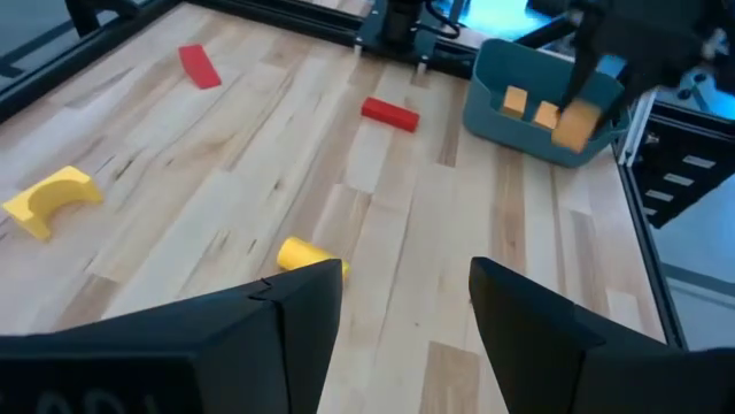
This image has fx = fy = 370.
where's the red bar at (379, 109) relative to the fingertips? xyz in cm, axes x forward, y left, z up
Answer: (39.6, -0.1, 15.6)
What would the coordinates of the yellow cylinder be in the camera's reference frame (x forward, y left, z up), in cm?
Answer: (33.1, 6.3, -3.9)
